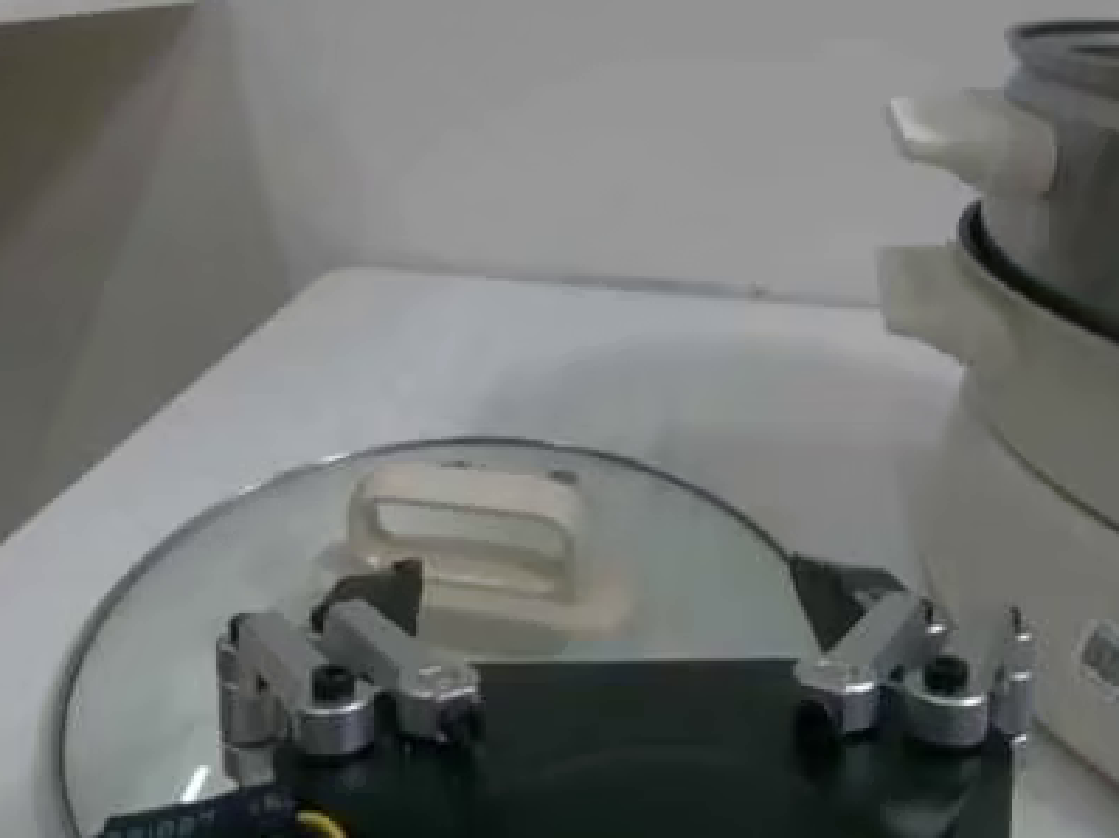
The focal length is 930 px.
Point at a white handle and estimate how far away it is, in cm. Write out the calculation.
Location: (962, 130)
Endpoints: (898, 143), (1055, 143)
Size in pixels = 1055 - 898 = 157 px
Physical size ≈ 4.5 cm
Distance = focal length × physical size / size in pixels = 930 × 4.5 / 157 = 26.7 cm
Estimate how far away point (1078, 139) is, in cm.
26.6
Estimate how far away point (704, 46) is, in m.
0.628
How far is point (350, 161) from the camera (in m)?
0.706
